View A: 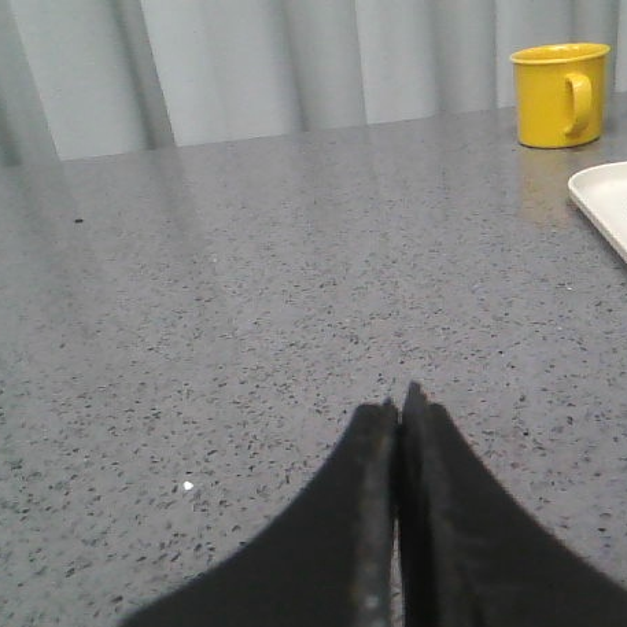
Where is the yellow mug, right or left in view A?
right
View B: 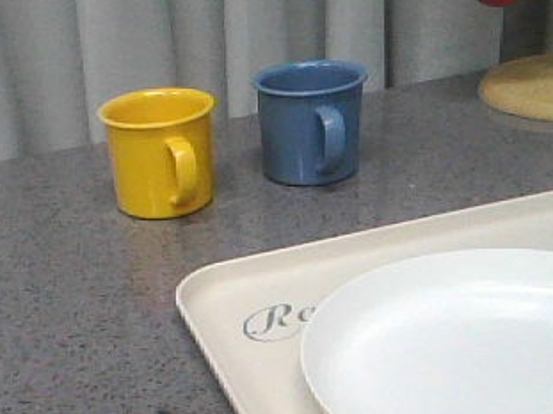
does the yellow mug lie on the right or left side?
left
